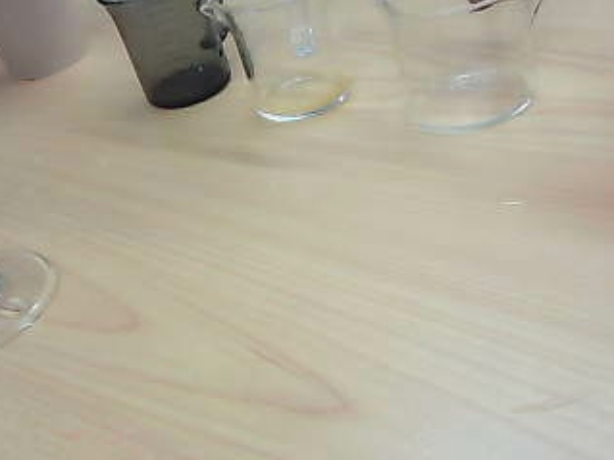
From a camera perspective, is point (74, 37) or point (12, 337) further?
point (74, 37)

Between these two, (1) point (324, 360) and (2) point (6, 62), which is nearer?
(1) point (324, 360)

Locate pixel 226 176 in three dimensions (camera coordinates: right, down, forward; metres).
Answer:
(-0.038, -0.025, 0.412)

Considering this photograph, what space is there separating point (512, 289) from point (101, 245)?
0.186 metres

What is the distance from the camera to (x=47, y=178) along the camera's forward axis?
45.5 centimetres

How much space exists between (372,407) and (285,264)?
0.293 ft

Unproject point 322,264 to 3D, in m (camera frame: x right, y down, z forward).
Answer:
(0.006, 0.013, 0.335)

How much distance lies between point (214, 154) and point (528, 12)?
6.38 inches

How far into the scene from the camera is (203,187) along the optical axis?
40.7 centimetres

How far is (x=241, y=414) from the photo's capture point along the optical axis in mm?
278

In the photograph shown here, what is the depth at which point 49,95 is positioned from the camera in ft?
1.800

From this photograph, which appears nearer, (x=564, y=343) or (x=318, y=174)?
(x=564, y=343)

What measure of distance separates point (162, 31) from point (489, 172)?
0.646 feet

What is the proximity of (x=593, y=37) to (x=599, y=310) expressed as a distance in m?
0.198

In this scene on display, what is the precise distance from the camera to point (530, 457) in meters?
0.237

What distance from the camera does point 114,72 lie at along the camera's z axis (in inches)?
21.83

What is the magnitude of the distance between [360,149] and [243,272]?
92 mm

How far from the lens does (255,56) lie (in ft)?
1.500

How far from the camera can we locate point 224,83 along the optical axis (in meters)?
0.491

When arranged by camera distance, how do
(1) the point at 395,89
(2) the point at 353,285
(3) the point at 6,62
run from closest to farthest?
(2) the point at 353,285 → (1) the point at 395,89 → (3) the point at 6,62

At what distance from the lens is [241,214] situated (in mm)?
379

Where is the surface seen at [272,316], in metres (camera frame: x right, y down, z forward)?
(-0.013, 0.031, 0.316)

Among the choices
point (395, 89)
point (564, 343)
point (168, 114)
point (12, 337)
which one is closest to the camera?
point (564, 343)
